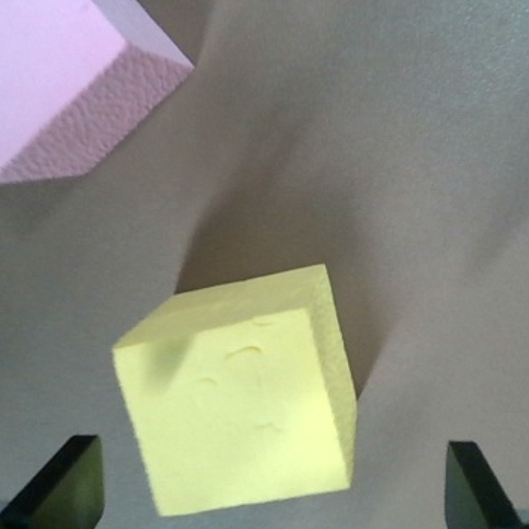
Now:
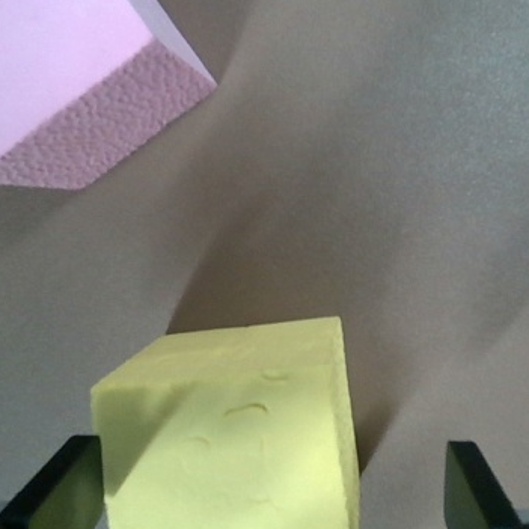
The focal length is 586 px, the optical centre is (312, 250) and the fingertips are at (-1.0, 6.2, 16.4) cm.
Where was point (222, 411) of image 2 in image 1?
[224, 355]
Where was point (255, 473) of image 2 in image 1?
[257, 404]
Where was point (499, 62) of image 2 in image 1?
[449, 19]
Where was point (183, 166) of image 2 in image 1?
[172, 144]
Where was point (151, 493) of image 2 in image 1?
[173, 426]
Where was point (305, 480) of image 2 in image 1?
[299, 405]
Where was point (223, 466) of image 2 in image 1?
[230, 400]
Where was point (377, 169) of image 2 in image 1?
[346, 130]
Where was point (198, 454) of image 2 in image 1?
[208, 392]
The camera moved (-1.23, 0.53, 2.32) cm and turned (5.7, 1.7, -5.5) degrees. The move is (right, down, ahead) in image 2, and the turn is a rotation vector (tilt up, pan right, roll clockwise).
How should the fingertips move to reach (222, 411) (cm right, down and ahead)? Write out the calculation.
In image 1: (224, 355)
Lens distortion: small
Without the rotation = (224, 355) rotated by (-5.7, -1.7, 5.5) degrees = (191, 407)
Disparity in x = 191 - 222 = -31 px
Pixels from centre = 191 - 312 = -121 px
Depth = (focal length · move right - pixels from centre · move ahead) / disparity = (586 · (-1.23) - (-121) · 2.32) / (-31) = (-720.78 - (-280.72)) / (-31) = -440.06 / (-31) = 14.2 cm
Right of the camera = (x - centre x) · depth / focal length = (222 - 312) · 14.2 / 586 = -2.2 cm
Down from the camera = (y - centre y) · depth / focal length = (411 - 250) · 14.2 / 586 = 3.9 cm
From the fingertips = (right, down, depth) - fingertips = (-2.2, 3.9, 14.2) - (-1.0, 6.2, 16.4) = (-1.2, -2.3, -2.2) cm
Would closing now pinch that exact spot? no
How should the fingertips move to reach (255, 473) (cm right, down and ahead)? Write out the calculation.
In image 1: (257, 404)
Lens distortion: small
Without the rotation = (257, 404) rotated by (-5.7, -1.7, 5.5) degrees = (219, 462)
Disparity in x = 219 - 255 = -36 px
Pixels from centre = 219 - 312 = -93 px
Depth = (focal length · move right - pixels from centre · move ahead) / disparity = (586 · (-1.23) - (-93) · 2.32) / (-36) = (-720.78 - (-215.76)) / (-36) = -505.02 / (-36) = 14.0 cm
Right of the camera = (x - centre x) · depth / focal length = (255 - 312) · 14.0 / 586 = -1.4 cm
Down from the camera = (y - centre y) · depth / focal length = (473 - 250) · 14.0 / 586 = 5.3 cm
From the fingertips = (right, down, depth) - fingertips = (-1.4, 5.3, 14.0) - (-1.0, 6.2, 16.4) = (-0.4, -0.9, -2.4) cm
Would closing now pinch that exact spot? maybe
